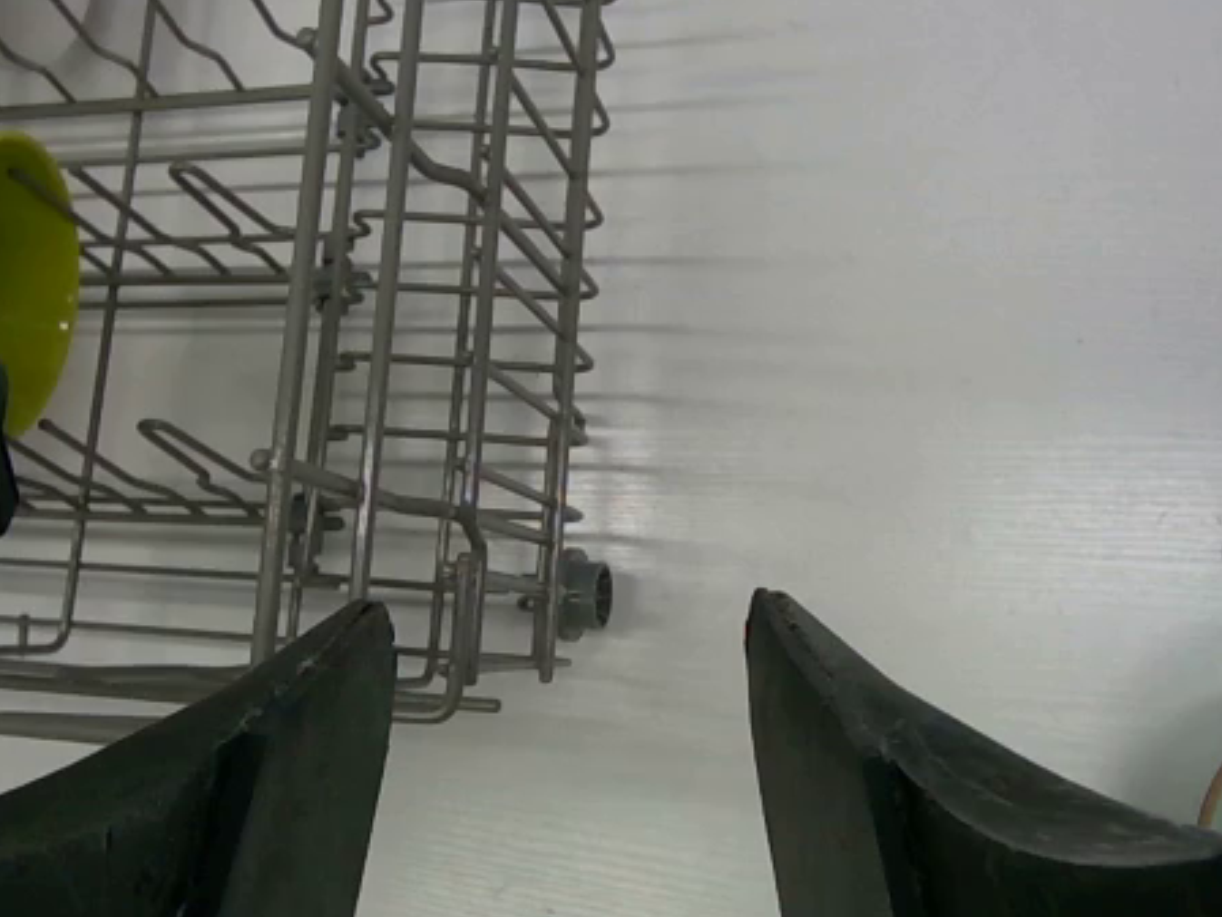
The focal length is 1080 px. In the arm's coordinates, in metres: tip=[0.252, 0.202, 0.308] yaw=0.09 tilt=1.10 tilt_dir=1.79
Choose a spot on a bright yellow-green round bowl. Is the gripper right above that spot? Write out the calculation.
Bright yellow-green round bowl: pixel (17, 248)
Where the gripper would land: (781, 674)
Error right in the picture ≈ -0.253 m
Error up in the picture ≈ 0.152 m
Picture right, in the arm's axes = (cos(yaw), sin(yaw)) = (cos(0.09), sin(0.09)) = (0.996, 0.090)
Picture up, in the arm's axes = (-sin(yaw), cos(yaw)) = (-0.090, 0.996)
Move = error right × picture right + error up × picture up = -0.253 × (0.996, 0.090) + 0.152 × (-0.090, 0.996) = (-0.266, 0.129) m
Target = tip + move = (0.252, 0.202) + (-0.266, 0.129) = (-0.014, 0.331) m
Distance to move = √((-0.266)² + 0.129²) = 0.296 m
Lined up (within 0.02 m)? 0.296 ≥ 0.02, so no
